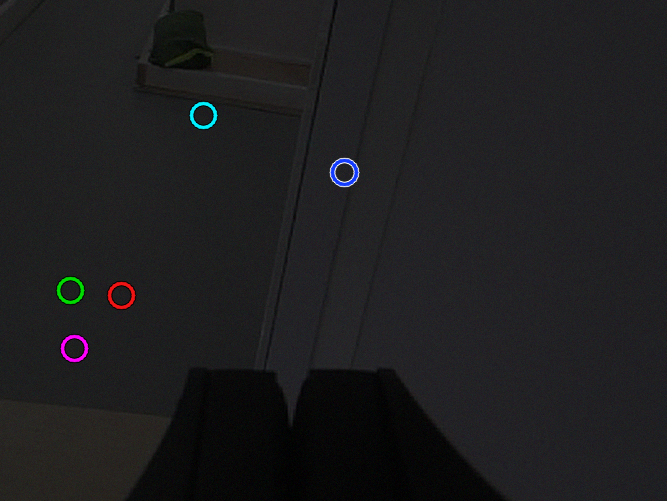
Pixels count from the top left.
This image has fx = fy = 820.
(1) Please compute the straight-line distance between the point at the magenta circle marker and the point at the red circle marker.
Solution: 0.19 meters
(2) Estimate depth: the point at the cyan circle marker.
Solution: 2.52 meters
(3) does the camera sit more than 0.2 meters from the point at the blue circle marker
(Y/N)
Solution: Y
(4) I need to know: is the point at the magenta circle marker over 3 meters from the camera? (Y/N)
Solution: N
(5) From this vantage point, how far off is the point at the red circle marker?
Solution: 1.66 meters
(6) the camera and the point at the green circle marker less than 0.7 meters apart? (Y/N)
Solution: N
